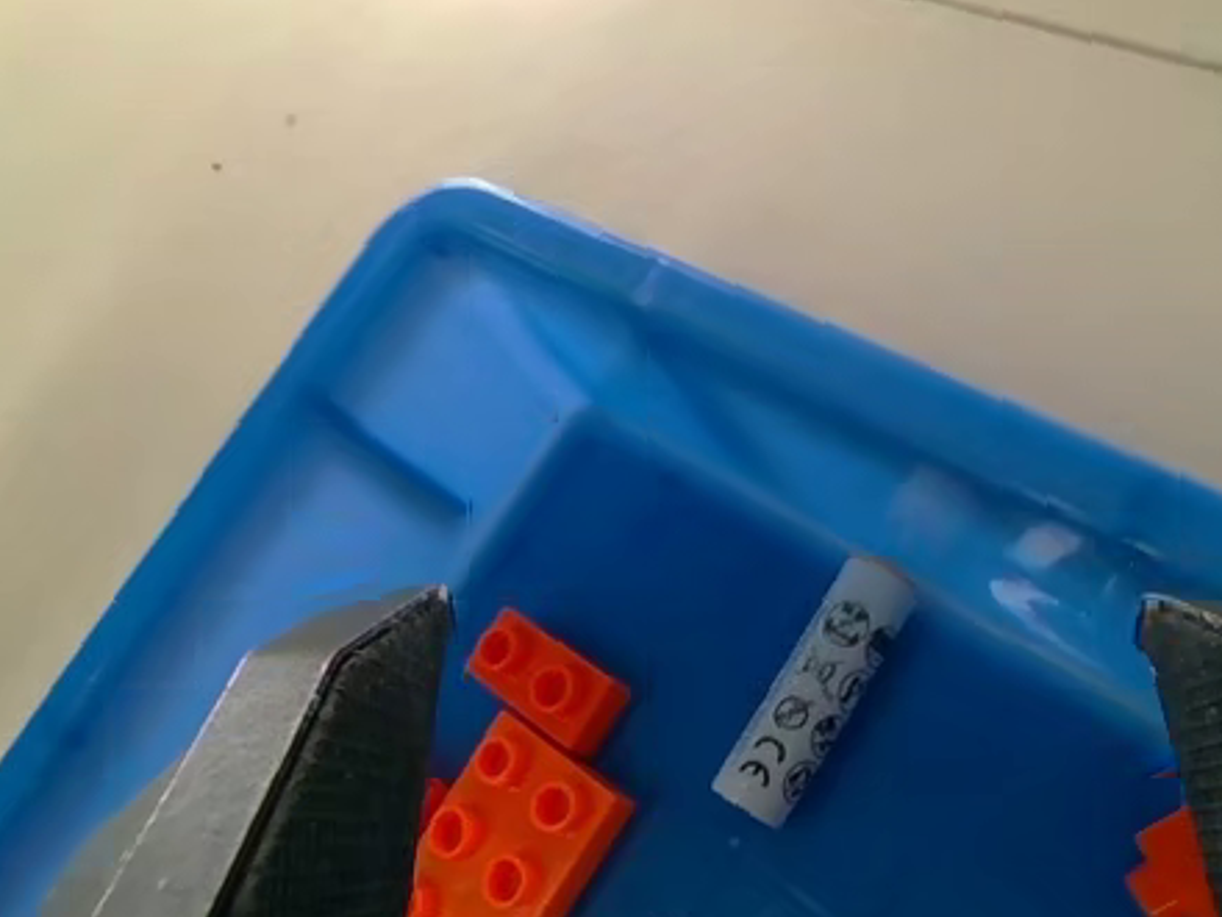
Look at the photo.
Operator: Give the true size of the battery at (815, 684) along its longest axis. [centimeters]
Robot: 4.7 cm
Operator: Would the battery at (815, 684) go between two walls 3.2 cm apart? Return a boolean.
Robot: true
